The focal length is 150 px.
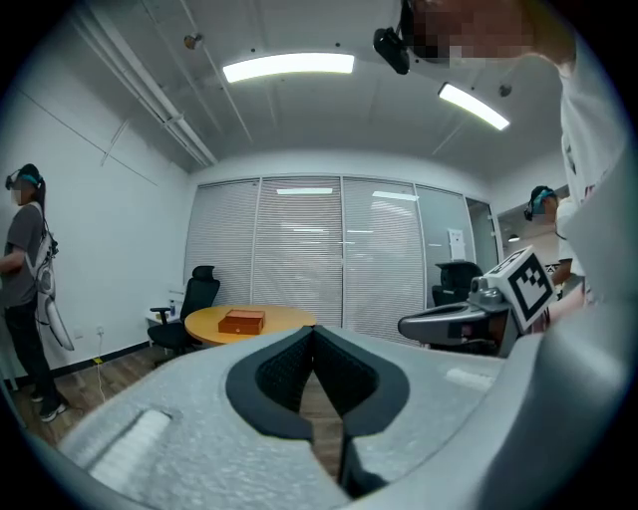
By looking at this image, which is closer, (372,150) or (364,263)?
(364,263)

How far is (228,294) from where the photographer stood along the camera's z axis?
1726mm

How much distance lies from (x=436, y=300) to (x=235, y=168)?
2846 mm

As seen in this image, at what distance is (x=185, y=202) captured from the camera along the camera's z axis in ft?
6.159

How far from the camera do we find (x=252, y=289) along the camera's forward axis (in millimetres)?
1730

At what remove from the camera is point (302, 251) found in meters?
1.801

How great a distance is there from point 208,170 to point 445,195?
12.685 ft

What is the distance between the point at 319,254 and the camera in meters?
1.798

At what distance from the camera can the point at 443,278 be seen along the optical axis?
0.767 meters

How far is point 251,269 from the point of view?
5.753ft

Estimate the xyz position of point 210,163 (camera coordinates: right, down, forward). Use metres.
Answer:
(-1.752, -1.471, 1.961)

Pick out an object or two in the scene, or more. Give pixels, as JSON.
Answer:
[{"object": "box", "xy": [241, 322]}]

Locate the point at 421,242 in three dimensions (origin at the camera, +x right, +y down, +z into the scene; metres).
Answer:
(1.426, -0.144, 1.833)

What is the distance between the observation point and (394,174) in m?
1.951

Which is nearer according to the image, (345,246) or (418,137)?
(345,246)

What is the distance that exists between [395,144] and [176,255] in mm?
3841

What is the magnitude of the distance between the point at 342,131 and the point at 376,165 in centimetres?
81.8
